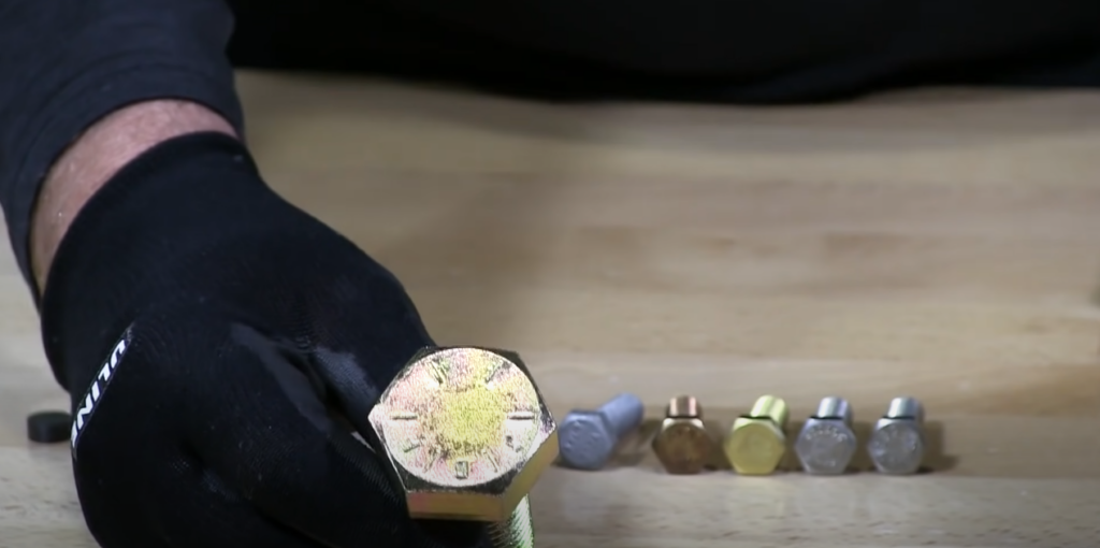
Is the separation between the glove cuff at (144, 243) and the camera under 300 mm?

No

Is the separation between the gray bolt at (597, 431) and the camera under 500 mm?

No

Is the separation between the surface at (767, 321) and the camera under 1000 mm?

Yes

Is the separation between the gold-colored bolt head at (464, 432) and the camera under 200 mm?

No

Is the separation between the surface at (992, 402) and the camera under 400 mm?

No

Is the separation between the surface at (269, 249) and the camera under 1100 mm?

Yes

